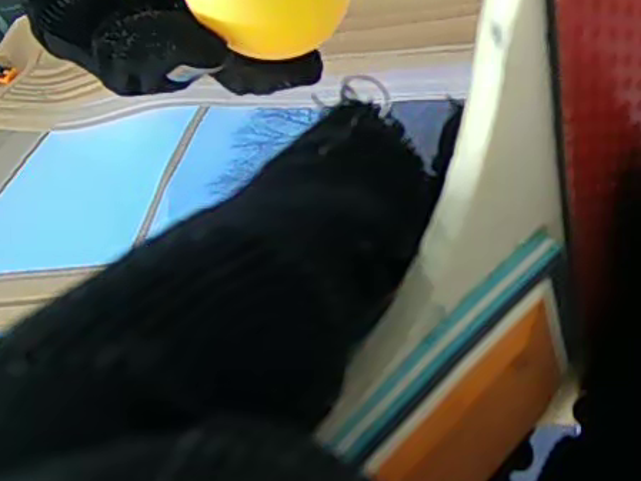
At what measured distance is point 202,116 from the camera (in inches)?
36.45

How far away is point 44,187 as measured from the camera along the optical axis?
915 mm

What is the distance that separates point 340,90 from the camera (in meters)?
0.893

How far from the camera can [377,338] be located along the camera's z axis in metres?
0.078

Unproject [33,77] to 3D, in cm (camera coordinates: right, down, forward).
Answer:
(-34.1, -20.4, 109.2)

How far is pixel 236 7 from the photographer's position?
19.7 cm

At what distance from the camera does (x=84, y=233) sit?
840mm

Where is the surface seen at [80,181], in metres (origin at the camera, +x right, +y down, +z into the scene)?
(-0.236, -0.062, 0.901)

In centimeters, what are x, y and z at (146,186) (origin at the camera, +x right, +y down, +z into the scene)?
(-16.6, -5.6, 86.4)

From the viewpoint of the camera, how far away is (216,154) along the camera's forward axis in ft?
2.839

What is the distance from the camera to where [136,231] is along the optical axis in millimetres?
816

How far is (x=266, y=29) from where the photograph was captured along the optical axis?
0.648ft
